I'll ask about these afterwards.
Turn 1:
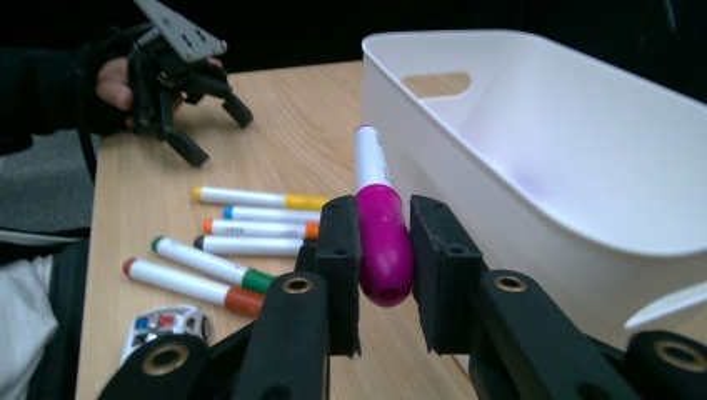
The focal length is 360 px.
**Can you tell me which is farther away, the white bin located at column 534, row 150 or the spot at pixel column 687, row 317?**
the white bin located at column 534, row 150

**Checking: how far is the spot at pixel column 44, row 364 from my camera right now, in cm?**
25.7 cm

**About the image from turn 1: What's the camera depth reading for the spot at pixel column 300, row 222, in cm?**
32.1 cm

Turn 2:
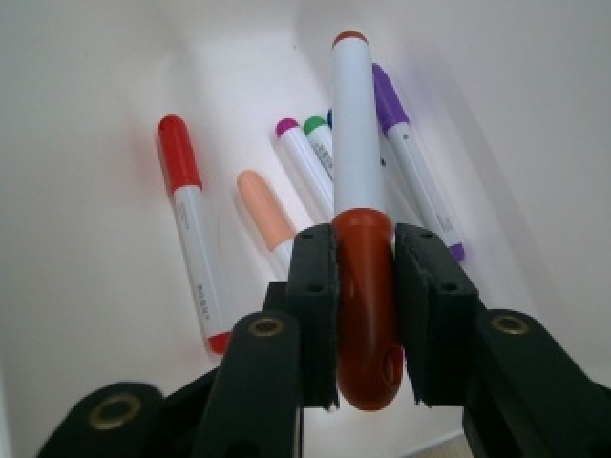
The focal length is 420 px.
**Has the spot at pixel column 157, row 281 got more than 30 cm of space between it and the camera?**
nope

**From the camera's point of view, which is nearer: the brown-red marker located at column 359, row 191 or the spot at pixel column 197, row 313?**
the brown-red marker located at column 359, row 191

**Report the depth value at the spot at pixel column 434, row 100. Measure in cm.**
24.0 cm

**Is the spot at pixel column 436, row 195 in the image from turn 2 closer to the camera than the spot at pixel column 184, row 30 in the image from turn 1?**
yep

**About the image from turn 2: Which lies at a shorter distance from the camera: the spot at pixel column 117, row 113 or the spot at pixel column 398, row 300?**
the spot at pixel column 398, row 300

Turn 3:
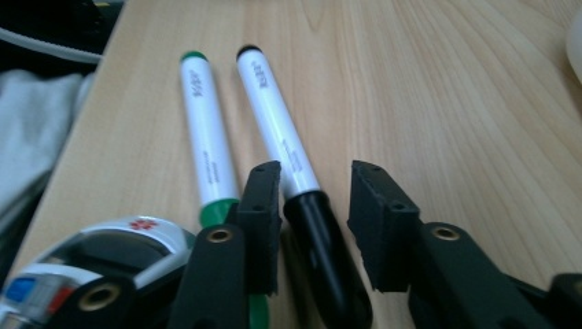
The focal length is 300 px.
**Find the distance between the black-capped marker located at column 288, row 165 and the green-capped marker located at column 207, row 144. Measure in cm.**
3.7 cm

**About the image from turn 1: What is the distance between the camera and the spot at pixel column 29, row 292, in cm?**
29.4 cm

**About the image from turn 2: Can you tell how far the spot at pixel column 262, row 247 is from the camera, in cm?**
23.8 cm

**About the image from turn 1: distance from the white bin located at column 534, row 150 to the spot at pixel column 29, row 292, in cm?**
46.3 cm

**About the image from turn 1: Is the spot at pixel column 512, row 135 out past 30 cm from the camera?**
yep

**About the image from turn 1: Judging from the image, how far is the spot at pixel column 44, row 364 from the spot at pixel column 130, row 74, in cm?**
26.6 cm

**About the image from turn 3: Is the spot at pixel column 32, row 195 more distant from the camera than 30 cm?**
nope

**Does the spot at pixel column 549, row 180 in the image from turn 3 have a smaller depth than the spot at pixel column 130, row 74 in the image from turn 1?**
yep

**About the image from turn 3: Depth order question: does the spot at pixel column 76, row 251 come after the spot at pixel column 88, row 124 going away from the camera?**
nope

